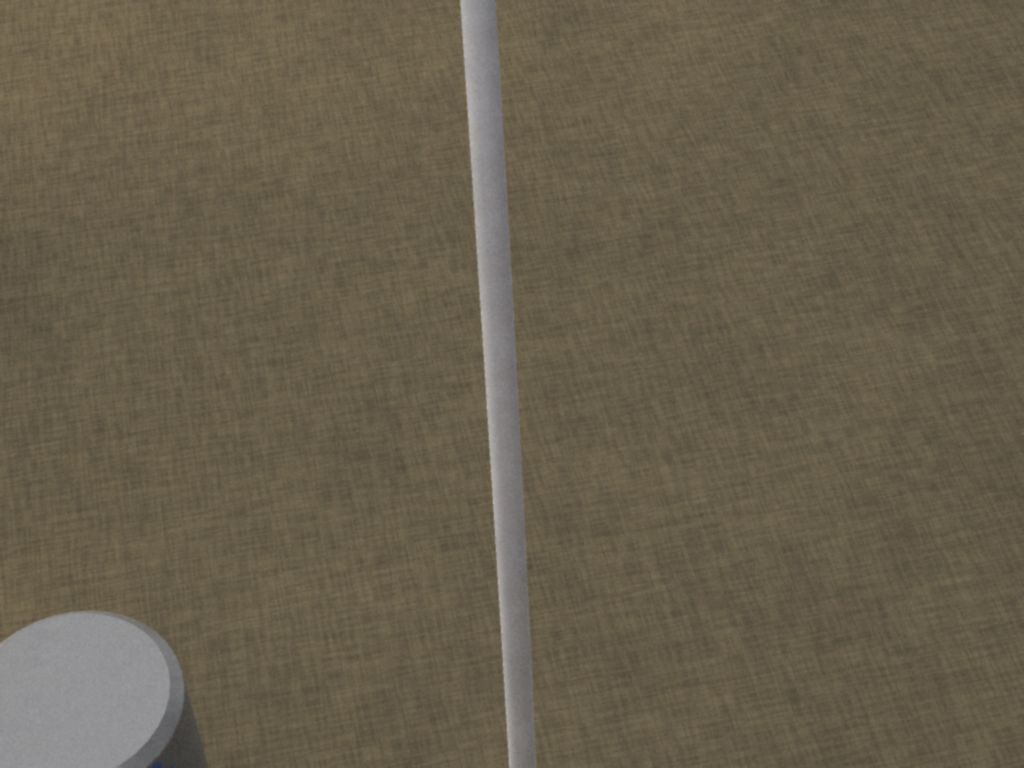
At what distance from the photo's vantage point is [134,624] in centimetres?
66.3

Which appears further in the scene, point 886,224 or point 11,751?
point 886,224

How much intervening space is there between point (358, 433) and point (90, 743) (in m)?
0.257

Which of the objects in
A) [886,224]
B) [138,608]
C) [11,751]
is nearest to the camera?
[11,751]

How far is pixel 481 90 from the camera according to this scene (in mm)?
404

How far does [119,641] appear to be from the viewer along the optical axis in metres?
0.658

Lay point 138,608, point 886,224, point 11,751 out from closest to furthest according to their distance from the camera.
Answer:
point 11,751 < point 138,608 < point 886,224

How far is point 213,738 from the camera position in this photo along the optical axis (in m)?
0.759

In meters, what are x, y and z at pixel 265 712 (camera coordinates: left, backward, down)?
(0.096, -0.766, 0.129)

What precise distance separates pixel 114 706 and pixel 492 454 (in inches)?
9.59

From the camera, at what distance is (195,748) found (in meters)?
0.665

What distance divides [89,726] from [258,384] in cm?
27.0

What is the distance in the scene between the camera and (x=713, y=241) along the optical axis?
934mm

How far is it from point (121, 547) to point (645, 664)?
8.89 inches

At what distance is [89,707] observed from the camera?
64.1 centimetres

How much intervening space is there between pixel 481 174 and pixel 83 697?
30.5 centimetres

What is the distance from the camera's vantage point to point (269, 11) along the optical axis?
1062 mm

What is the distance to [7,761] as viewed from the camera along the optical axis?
2.060ft

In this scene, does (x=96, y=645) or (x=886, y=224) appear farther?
(x=886, y=224)

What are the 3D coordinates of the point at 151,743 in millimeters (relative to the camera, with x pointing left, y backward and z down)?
(116, -632, 116)

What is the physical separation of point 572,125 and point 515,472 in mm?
561

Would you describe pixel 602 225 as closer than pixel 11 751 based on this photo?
No

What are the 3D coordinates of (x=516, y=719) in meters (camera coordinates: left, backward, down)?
(-0.001, -0.508, 0.087)
